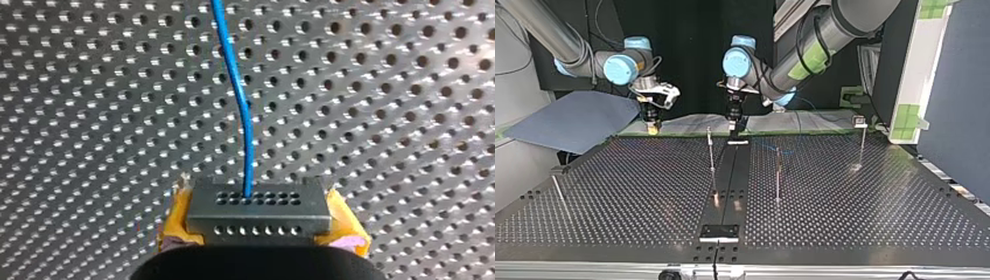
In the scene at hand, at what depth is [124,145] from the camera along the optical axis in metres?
0.347

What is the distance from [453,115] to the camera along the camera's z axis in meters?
0.280

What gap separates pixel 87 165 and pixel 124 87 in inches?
3.56

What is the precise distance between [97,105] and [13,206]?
163mm

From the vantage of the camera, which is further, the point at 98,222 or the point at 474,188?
the point at 98,222

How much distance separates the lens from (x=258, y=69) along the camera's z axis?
11.66 inches

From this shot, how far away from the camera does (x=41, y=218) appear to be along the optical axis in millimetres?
405

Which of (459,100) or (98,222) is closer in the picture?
(459,100)

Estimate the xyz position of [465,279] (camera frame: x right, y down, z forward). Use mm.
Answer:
(185, 119, 335)

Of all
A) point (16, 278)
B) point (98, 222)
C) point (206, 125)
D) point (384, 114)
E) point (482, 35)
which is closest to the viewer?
point (482, 35)

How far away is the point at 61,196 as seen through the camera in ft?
1.268

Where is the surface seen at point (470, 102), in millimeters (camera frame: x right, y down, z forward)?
(154, -26, 274)

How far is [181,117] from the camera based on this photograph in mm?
324

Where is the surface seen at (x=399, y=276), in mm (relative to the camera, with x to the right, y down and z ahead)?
(134, 120, 347)

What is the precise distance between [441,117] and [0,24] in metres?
0.346

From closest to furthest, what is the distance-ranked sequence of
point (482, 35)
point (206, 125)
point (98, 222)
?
point (482, 35)
point (206, 125)
point (98, 222)

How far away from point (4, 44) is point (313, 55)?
250 mm

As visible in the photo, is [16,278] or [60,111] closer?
[60,111]

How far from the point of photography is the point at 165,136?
33.5cm

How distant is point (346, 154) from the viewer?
30.9 cm

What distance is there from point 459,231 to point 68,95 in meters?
0.340

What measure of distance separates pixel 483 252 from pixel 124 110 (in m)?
0.317

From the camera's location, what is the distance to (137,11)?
294mm
